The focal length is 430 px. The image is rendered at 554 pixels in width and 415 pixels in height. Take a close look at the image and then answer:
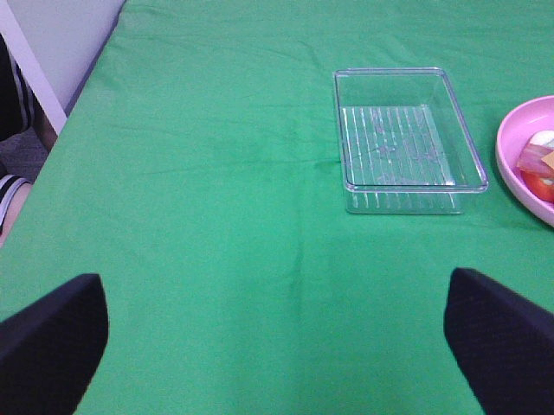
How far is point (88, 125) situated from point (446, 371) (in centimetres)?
47.0

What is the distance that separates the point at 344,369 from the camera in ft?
1.126

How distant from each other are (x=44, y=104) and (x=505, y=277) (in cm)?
57.8

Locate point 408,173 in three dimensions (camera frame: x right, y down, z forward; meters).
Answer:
(0.148, -0.017, 0.476)

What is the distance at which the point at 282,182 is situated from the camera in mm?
469

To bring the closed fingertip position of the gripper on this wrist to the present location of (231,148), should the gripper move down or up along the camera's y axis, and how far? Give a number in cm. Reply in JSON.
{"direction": "up", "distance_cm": 8.0}

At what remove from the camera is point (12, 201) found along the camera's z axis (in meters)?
0.492

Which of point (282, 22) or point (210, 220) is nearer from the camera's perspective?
point (210, 220)

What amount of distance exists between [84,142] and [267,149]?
0.220 metres

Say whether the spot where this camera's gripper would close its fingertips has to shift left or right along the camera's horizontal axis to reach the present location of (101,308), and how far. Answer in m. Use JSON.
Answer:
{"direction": "left", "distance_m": 0.047}

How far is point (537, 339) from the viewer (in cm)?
8.5

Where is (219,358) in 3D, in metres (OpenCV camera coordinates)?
(-0.046, 0.139, 0.351)

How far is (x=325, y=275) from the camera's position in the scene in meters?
0.396

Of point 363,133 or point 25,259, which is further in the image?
point 363,133

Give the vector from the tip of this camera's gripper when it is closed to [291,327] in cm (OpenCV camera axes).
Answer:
(1.4, 8.7, 24.5)

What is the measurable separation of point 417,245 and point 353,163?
12.1 centimetres

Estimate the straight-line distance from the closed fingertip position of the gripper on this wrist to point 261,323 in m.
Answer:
0.261

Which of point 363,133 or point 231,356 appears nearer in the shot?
point 231,356

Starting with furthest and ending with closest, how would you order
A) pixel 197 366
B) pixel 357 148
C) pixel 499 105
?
pixel 499 105 > pixel 357 148 > pixel 197 366

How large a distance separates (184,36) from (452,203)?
46.2 cm

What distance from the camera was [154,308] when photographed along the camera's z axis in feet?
1.242

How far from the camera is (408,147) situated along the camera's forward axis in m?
0.502

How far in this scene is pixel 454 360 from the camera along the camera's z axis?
346mm

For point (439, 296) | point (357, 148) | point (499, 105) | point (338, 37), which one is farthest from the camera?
point (338, 37)

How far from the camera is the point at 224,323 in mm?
368

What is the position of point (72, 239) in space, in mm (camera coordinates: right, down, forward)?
(-201, 50, 426)

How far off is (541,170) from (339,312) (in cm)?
25.7
